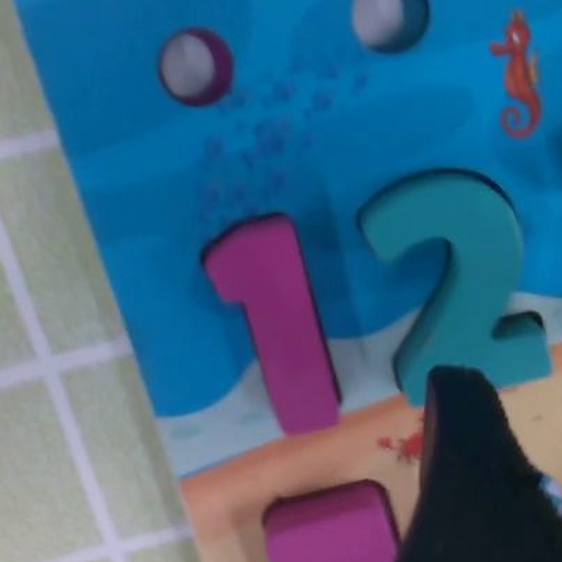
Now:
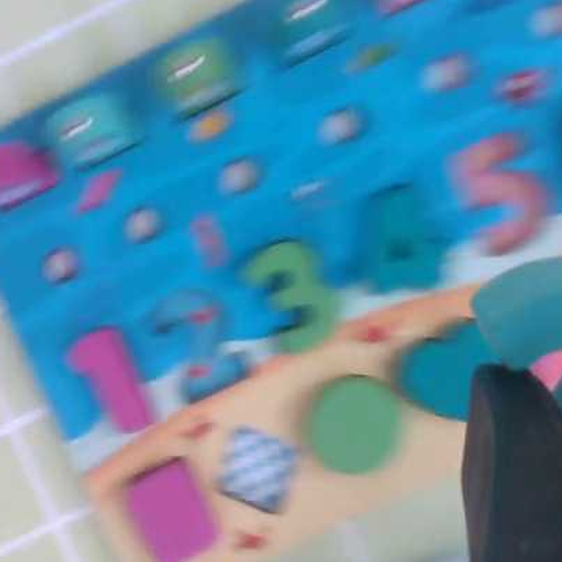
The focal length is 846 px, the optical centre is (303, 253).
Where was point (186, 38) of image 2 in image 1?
out of view
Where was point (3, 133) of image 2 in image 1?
out of view
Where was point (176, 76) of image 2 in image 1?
out of view
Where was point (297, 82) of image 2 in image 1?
out of view
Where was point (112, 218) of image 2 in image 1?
out of view
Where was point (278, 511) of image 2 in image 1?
out of view
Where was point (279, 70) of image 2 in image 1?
out of view
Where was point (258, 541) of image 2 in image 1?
out of view
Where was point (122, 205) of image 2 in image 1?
out of view
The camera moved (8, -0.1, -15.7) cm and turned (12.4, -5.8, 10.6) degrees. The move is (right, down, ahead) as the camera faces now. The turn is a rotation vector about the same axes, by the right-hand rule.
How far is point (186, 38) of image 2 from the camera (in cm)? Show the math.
In image 1: out of view, so can't triangulate
Estimated depth ~ 29.8 cm
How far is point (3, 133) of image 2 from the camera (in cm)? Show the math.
In image 1: out of view, so can't triangulate
Estimated depth ~ 30.5 cm
